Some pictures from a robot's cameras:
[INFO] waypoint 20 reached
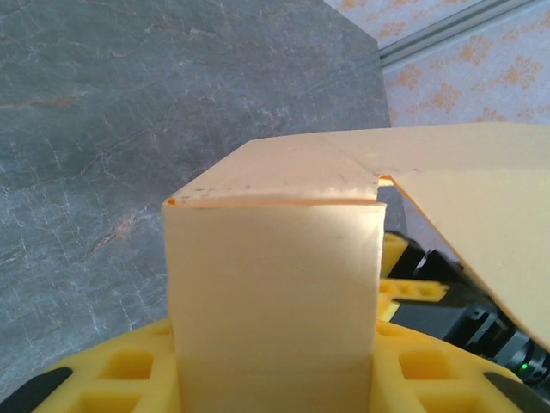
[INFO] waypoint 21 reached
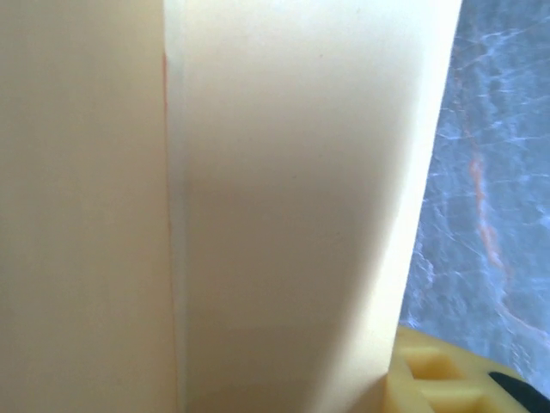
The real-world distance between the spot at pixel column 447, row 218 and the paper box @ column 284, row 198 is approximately 0.150 metres.
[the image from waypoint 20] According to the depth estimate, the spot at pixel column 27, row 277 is 0.210 metres from the camera.
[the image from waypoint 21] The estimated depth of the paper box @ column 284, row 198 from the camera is 0.049 metres.
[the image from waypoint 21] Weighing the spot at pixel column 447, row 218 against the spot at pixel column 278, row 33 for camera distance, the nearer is the spot at pixel column 278, row 33.
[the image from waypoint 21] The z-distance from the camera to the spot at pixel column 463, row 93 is 0.168 metres.
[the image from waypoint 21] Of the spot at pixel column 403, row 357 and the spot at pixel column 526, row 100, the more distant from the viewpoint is the spot at pixel column 526, row 100.
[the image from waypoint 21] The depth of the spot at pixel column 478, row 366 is 0.065 metres.
